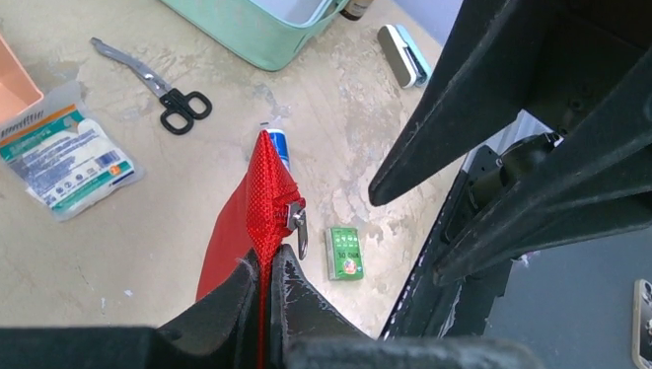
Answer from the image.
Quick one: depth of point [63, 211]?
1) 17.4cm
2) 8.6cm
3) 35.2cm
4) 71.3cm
3
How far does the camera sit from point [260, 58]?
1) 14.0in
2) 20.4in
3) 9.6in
2
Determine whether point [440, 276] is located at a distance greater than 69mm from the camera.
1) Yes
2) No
1
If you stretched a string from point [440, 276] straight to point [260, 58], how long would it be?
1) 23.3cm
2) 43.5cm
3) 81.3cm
2
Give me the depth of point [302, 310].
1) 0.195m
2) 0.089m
2
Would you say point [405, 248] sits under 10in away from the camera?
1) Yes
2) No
2
